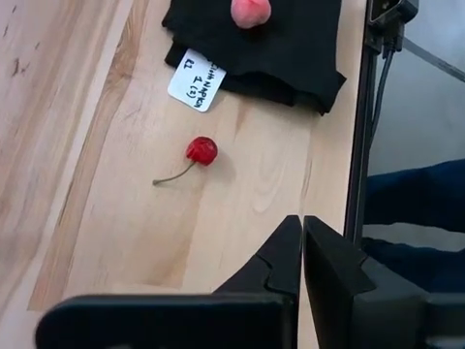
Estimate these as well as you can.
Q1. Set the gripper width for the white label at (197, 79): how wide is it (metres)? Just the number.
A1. 0.037

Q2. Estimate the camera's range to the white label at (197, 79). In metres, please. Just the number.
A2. 0.261

